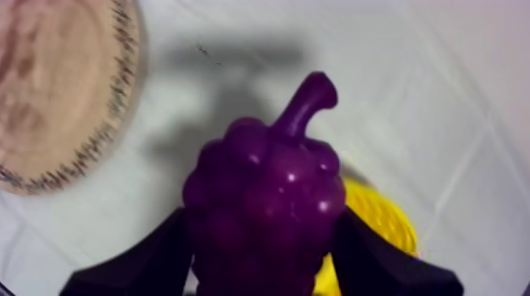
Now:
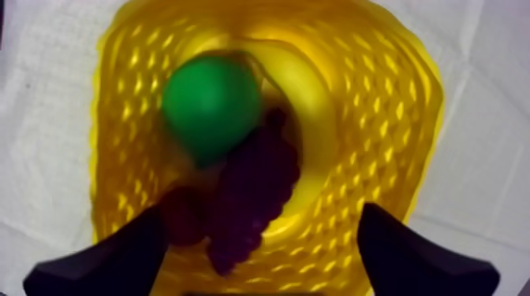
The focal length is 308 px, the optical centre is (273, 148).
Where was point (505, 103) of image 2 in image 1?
[457, 244]
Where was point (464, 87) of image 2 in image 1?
[430, 233]
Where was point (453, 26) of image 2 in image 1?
[431, 193]
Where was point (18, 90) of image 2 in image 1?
[126, 172]
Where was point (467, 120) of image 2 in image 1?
[427, 254]
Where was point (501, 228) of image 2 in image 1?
out of view
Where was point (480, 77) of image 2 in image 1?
[442, 227]
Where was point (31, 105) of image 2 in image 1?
[135, 188]
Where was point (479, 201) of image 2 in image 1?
out of view
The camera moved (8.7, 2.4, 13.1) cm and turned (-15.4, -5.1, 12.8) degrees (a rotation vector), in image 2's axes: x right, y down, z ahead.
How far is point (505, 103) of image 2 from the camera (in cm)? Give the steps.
Match in image 1: (457, 244)
Lens distortion: too large to triangulate
Depth by eye ≈ 28.3 cm
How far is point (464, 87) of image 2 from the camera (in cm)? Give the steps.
Match in image 1: (430, 233)
Lens distortion: too large to triangulate
Depth by eye ≈ 26.6 cm
